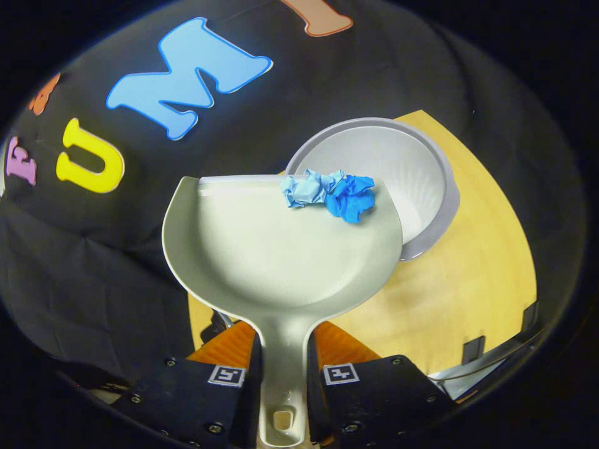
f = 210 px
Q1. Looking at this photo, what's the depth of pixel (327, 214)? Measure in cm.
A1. 18.7 cm

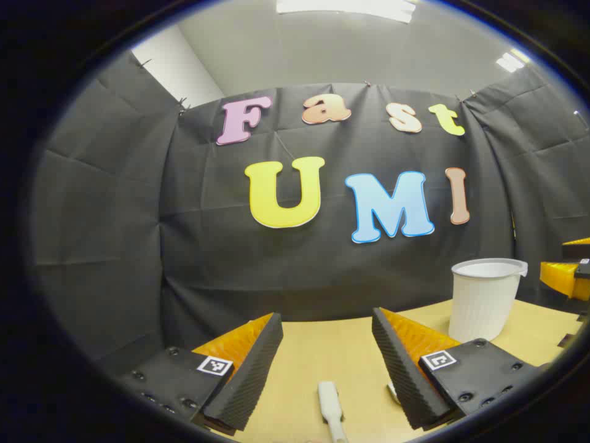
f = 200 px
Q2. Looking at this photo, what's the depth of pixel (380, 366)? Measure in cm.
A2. 35.8 cm

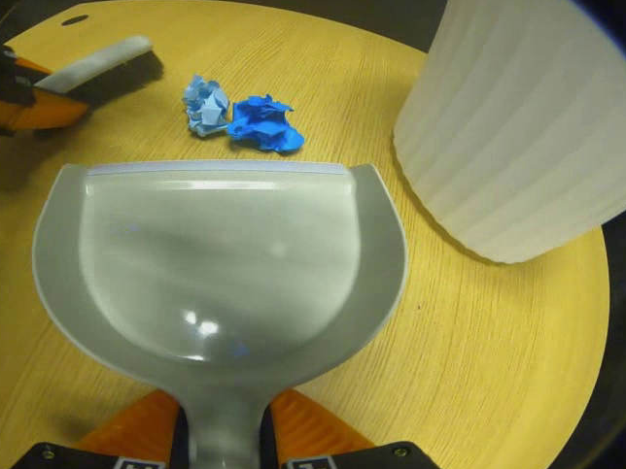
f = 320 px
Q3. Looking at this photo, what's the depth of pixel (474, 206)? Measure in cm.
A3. 19.7 cm

